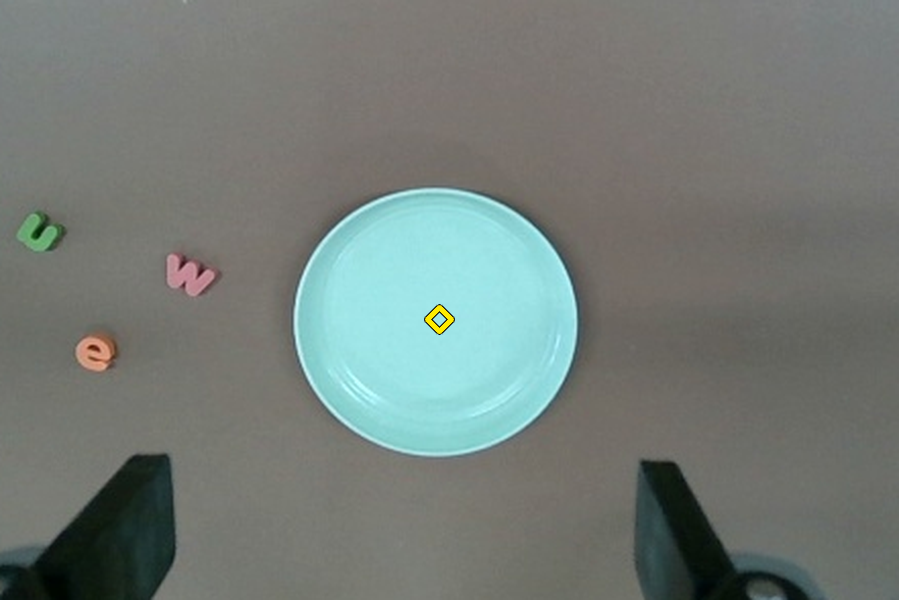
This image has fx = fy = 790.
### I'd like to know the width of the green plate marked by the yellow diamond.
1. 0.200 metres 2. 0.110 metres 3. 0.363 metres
1

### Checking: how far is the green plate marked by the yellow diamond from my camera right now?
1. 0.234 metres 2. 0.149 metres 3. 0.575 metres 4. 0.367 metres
3

